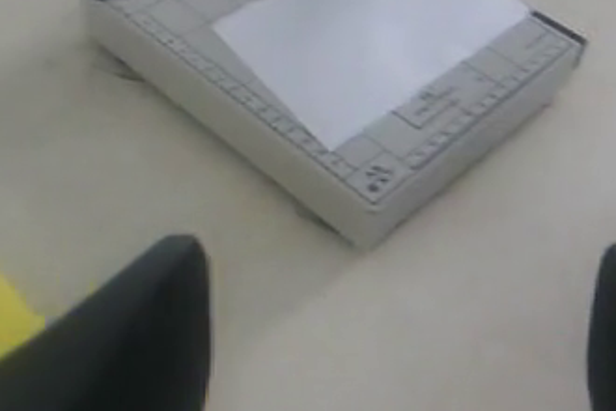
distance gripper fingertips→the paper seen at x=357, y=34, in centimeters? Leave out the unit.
38.6
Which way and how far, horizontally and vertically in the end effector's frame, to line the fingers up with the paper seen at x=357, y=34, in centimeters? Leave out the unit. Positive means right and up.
[-2.2, -7.3]
